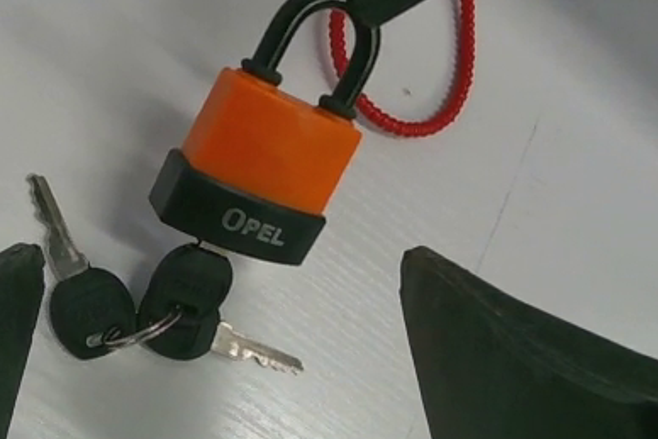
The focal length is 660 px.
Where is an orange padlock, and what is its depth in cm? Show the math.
Position in the image: (248, 187)
Opposite edges: (214, 86), (353, 150)
Size in the image = sqrt((353 - 214)^2 + (150 - 86)^2) = 153 px
Physical size: about 4.0 cm
Depth = focal length * physical size / size in the image = 660 * 4.0 / 153 = 17.3 cm
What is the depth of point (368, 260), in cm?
22.1
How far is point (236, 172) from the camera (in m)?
0.162
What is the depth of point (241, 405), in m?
0.193
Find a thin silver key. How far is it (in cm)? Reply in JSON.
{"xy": [228, 344], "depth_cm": 19.6}
